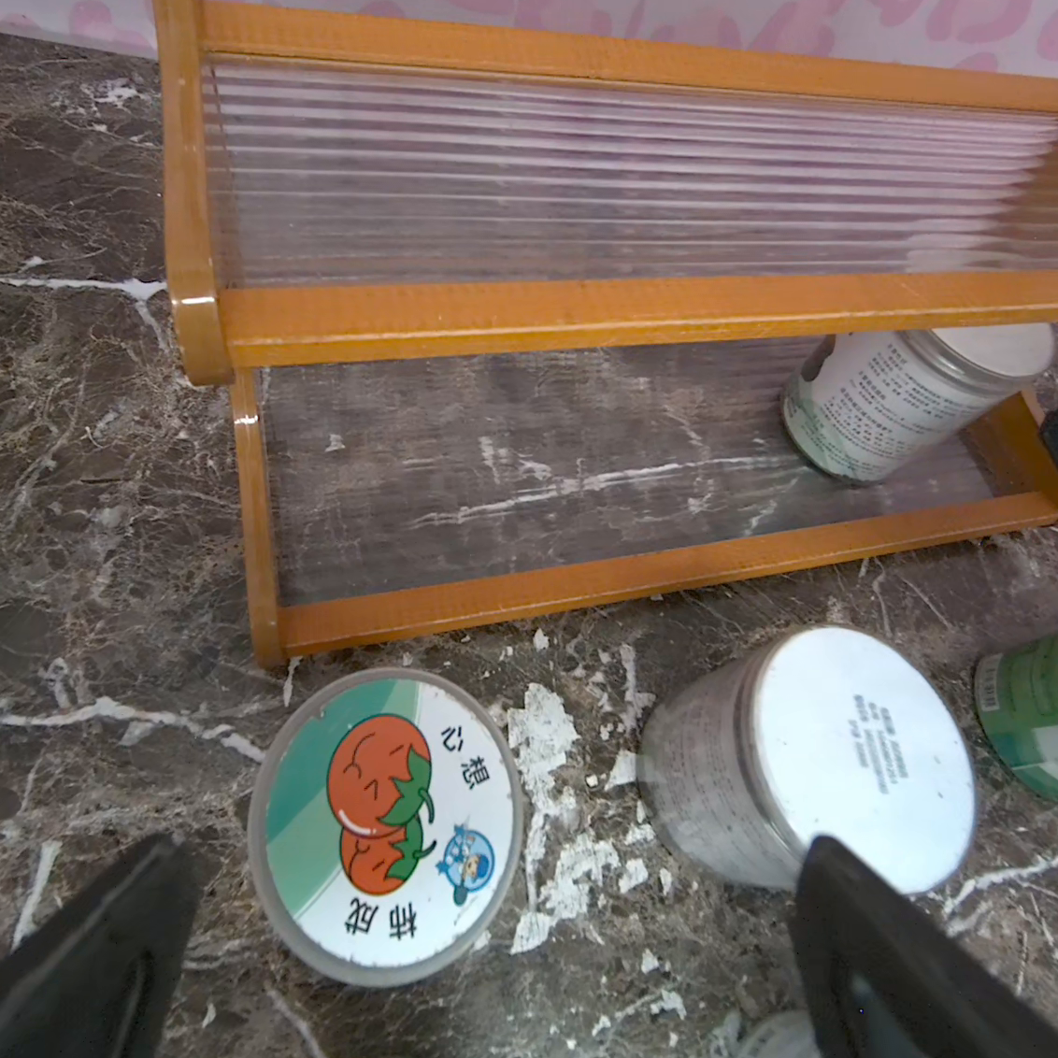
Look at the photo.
What's the 3D distance the white-lidded container seen at x=810, y=740 to the tomato-sticker jar seen at x=387, y=814? [centimeters]

14.3

Does a 4 centimetres opening suffice to grasp the tomato-sticker jar seen at x=387, y=814 across its width?

No

Estimate the camera's range to the tomato-sticker jar seen at x=387, y=814. [centimeters]

19.0

Looking at this photo, what's the depth of the white-lidded container seen at x=810, y=740? [centimeters]

21.3

